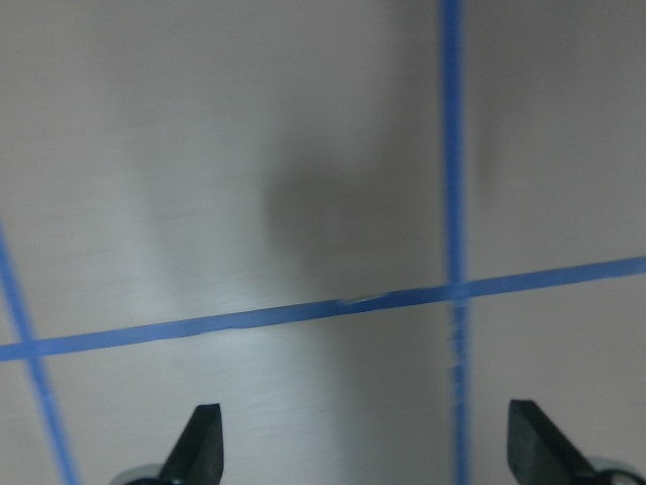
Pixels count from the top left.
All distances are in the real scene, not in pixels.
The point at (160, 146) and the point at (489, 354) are 210 mm apart.
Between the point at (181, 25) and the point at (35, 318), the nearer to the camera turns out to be the point at (181, 25).
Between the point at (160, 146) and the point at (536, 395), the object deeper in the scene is the point at (536, 395).
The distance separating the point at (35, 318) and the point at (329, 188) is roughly 174 mm.
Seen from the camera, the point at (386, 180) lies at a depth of 241 mm.
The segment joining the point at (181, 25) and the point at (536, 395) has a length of 276 mm.
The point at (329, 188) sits 241 mm from the camera.
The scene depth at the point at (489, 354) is 267 mm.
